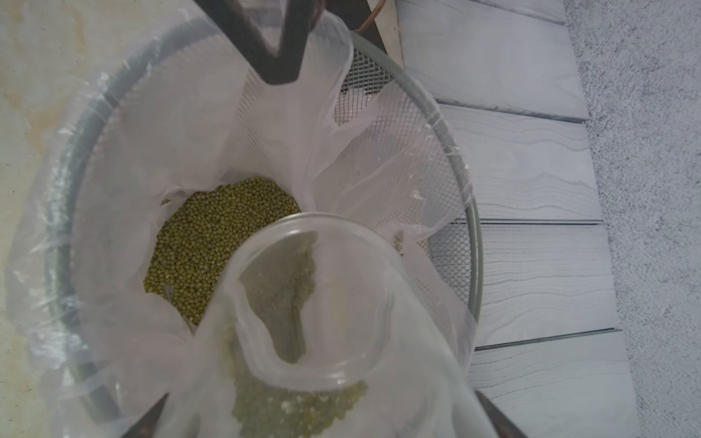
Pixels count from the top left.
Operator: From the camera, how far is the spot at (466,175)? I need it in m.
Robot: The camera sees the spot at (466,175) at a depth of 0.210 metres.
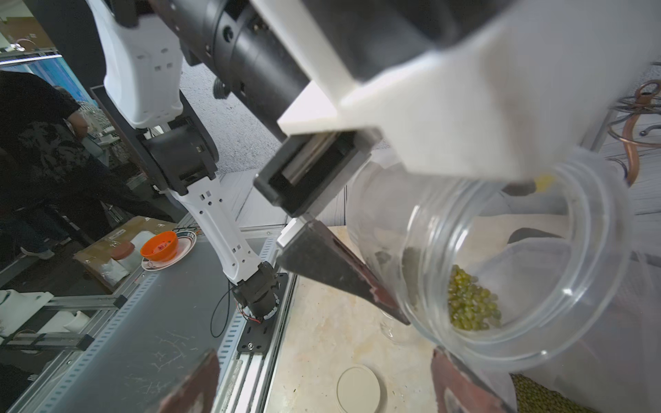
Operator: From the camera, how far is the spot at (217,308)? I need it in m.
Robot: The camera sees the spot at (217,308) at a depth of 0.578 metres.
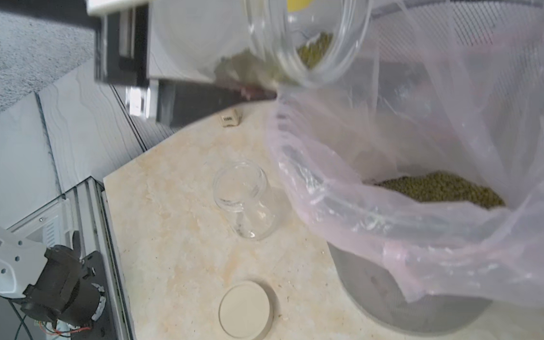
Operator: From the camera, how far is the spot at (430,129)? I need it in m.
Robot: The camera sees the spot at (430,129) at a depth of 0.380 metres.
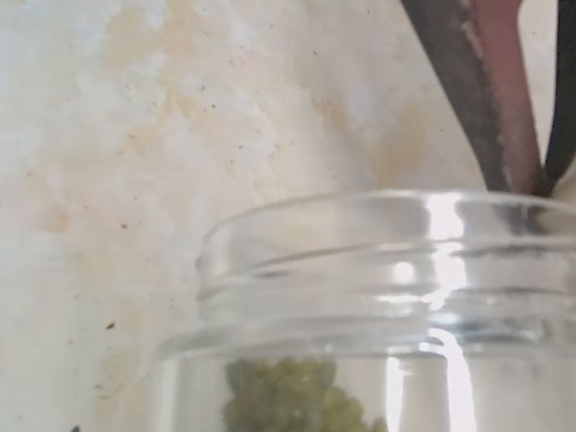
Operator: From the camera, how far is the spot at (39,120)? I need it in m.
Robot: The camera sees the spot at (39,120) at a depth of 0.173 metres.
